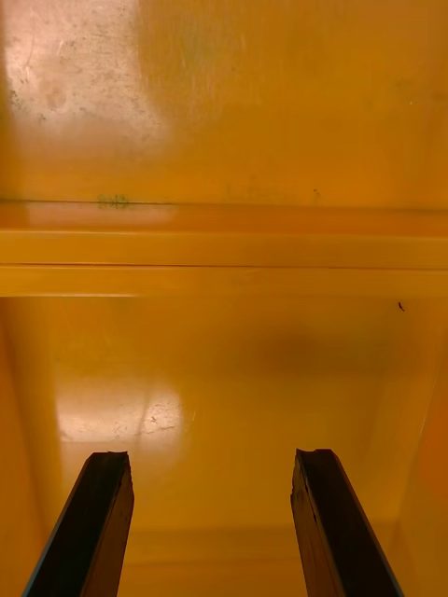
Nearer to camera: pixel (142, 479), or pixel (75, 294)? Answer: Pixel (75, 294)
